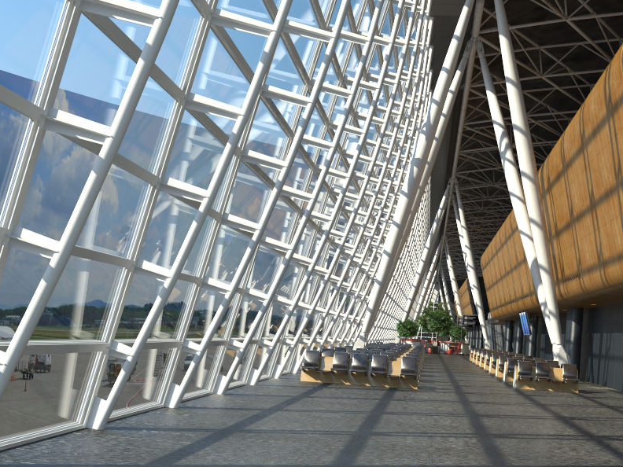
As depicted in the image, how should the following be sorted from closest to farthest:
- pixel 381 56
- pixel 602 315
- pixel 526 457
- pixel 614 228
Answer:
pixel 526 457 → pixel 614 228 → pixel 381 56 → pixel 602 315

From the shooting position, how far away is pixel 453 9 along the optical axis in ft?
91.8

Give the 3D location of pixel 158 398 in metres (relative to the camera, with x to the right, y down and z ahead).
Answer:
(-2.57, 2.76, 11.44)

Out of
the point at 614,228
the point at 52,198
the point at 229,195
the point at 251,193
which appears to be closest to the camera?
the point at 52,198

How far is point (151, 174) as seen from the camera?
8.88 metres

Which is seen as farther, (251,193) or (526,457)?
(251,193)

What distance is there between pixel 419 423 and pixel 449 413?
6.15ft

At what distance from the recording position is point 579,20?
1403 inches

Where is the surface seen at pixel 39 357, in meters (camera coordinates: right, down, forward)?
(-2.98, 1.36, 7.58)

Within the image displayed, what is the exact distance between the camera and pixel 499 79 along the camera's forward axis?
41.5 meters

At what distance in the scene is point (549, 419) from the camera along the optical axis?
1296 cm

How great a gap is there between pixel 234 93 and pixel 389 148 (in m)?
12.0

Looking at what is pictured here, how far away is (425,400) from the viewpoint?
15.3 metres

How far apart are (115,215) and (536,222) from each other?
1971 cm

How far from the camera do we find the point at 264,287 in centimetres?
1618

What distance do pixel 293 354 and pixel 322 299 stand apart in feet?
10.3

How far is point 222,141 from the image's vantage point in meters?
11.1

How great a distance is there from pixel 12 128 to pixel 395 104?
2039 cm

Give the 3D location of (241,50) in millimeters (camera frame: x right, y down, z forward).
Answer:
(-1044, -2695, 10881)

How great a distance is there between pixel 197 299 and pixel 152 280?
6.08 ft

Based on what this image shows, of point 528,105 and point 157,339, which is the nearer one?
point 157,339

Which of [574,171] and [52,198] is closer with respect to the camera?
[52,198]

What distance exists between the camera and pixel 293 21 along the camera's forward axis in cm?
1210
